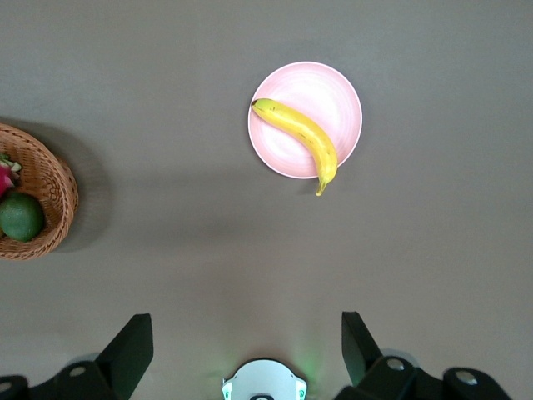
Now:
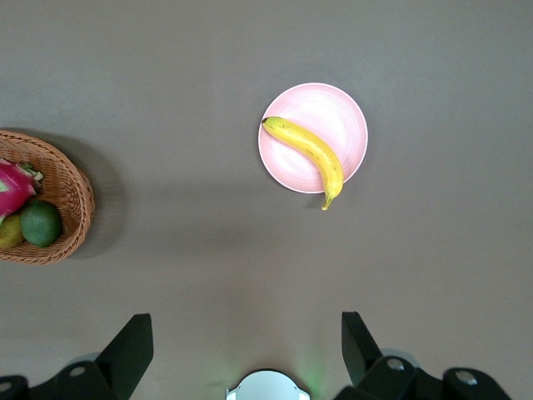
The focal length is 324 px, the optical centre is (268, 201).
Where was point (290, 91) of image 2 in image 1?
[280, 71]
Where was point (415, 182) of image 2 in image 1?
[412, 165]
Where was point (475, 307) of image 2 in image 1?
[471, 290]
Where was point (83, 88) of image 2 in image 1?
[59, 71]
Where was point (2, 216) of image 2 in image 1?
out of view
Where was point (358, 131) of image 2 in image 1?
[352, 112]
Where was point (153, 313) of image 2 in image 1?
[144, 306]
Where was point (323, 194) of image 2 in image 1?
[317, 179]
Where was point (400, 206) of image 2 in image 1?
[396, 190]
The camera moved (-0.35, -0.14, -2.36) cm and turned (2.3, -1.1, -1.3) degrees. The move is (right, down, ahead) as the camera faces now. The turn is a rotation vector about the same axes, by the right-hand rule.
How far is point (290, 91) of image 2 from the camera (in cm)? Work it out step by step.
Same point in image 1: (280, 71)
Lens distortion: small
Corrected for the turn = (280, 71) rotated by (-2.3, 1.1, 1.3) degrees = (289, 86)
Disparity in y = 86 − 91 = -5 px, too small to triangulate
Depth ≈ 58.0 cm
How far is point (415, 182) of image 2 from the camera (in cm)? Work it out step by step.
Same point in image 1: (412, 165)
Lens distortion: small
Corrected for the turn = (412, 165) rotated by (-2.3, 1.1, 1.3) degrees = (420, 181)
Disparity in x = 420 − 415 = 5 px, too small to triangulate
Depth ≈ 61.7 cm
